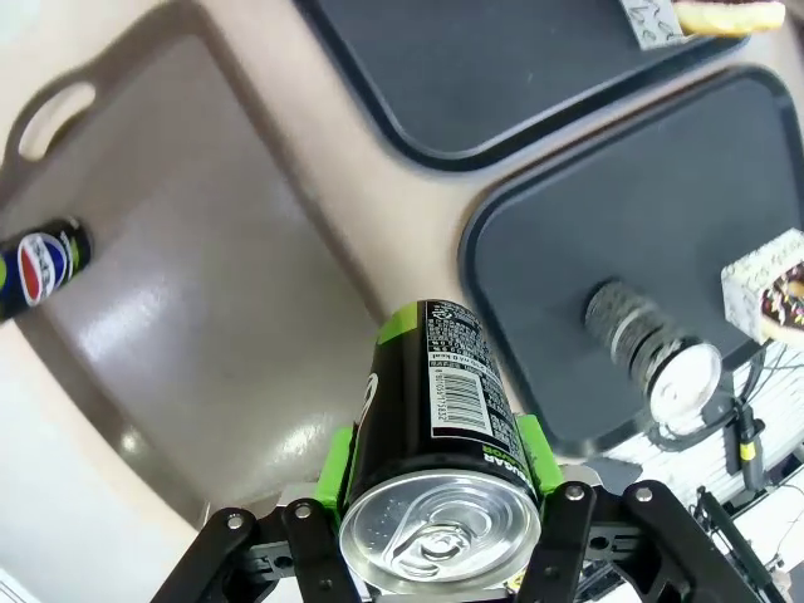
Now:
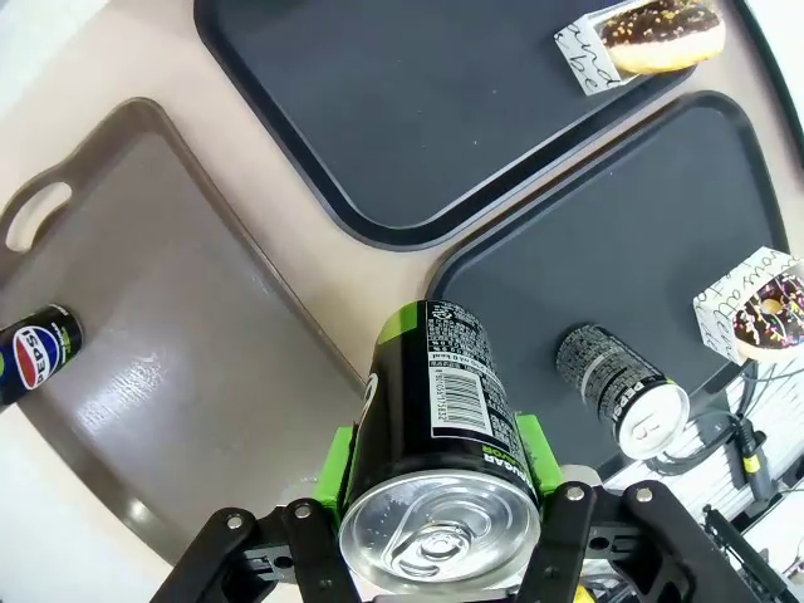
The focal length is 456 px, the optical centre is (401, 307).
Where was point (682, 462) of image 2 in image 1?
[682, 440]
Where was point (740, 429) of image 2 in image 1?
[741, 414]
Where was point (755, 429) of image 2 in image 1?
[755, 416]
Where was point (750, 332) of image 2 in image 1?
[775, 311]
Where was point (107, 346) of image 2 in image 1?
[116, 260]
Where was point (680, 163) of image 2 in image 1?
[724, 133]
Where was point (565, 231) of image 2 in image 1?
[608, 182]
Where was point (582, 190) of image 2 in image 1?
[629, 142]
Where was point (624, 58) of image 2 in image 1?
[688, 14]
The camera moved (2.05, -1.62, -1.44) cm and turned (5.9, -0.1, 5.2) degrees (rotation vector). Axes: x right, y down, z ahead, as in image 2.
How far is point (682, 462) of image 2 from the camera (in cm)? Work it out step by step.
Same point in image 1: (682, 440)
Lens distortion: too large to triangulate
Depth ≈ 58.7 cm
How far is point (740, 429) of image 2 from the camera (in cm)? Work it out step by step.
Same point in image 1: (741, 414)
Lens distortion: too large to triangulate
Depth ≈ 56.4 cm
